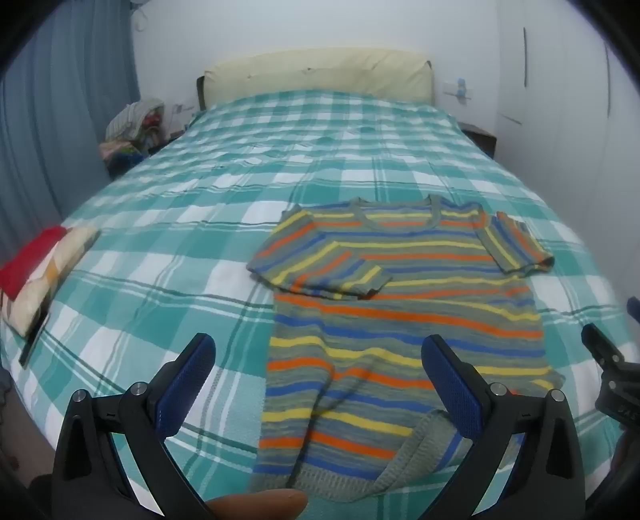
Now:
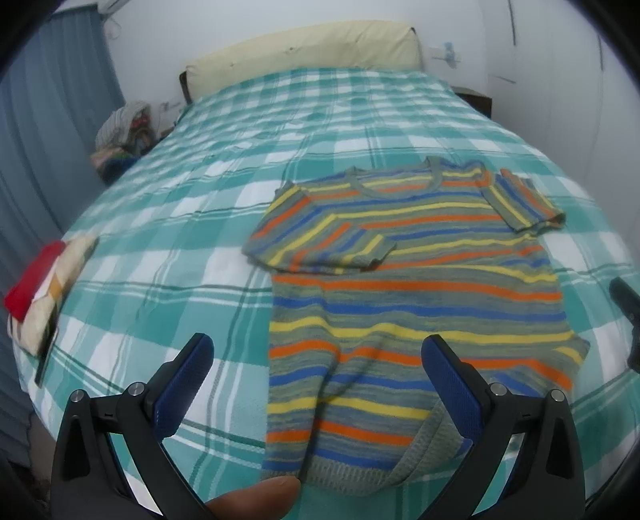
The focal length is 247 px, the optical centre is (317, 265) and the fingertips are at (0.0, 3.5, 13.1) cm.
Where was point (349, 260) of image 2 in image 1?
[348, 287]
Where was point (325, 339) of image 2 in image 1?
[322, 357]
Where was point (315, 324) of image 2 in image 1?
[313, 343]
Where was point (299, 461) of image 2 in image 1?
[291, 466]
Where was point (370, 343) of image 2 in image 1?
[362, 364]
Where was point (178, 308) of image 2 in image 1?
[179, 313]
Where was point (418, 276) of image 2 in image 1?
[410, 307]
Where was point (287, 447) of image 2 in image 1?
[280, 452]
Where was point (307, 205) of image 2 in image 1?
[311, 230]
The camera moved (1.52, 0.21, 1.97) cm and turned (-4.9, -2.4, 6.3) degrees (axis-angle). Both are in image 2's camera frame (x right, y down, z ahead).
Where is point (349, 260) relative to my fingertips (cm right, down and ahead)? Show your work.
In image 1: (348, 287)
Lens distortion: small
Without the rotation = (348, 287) rotated by (4.9, 2.4, -6.3) degrees = (360, 262)
Disparity in x = 360 - 349 = 11 px
Pixels from centre = 360 - 317 = 43 px
Depth = (focal length * move right - pixels from centre * move ahead) / disparity = (247 * 1.52 - 43 * 1.97) / 11 = (375.44 - 84.71) / 11 = 290.73 / 11 = 26.4 cm
Right of the camera = (x - centre x) * depth / focal length = (349 - 317) * 26.4 / 247 = 3.4 cm
Down from the camera = (y - centre y) * depth / focal length = (260 - 265) * 26.4 / 247 = -0.5 cm
From the fingertips = (right, down, depth) - fingertips = (3.4, -0.5, 26.4) - (0.0, 3.5, 13.1) = (3.4, -4.0, 13.3) cm
Between the fingers? no
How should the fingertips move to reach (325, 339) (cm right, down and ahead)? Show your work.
In image 1: (322, 357)
Lens distortion: small
Without the rotation = (322, 357) rotated by (4.9, 2.4, -6.3) degrees = (341, 332)
Disparity in x = 341 - 325 = 16 px
Pixels from centre = 341 - 317 = 24 px
Depth = (focal length * move right - pixels from centre * move ahead) / disparity = (247 * 1.52 - 24 * 1.97) / 16 = (375.44 - 47.28) / 16 = 328.16 / 16 = 20.5 cm
Right of the camera: about 0.7 cm
Down from the camera: about 6.4 cm
From the fingertips = (right, down, depth) - fingertips = (0.7, 6.4, 20.5) - (0.0, 3.5, 13.1) = (0.7, 2.9, 7.4) cm
Between the fingers? no
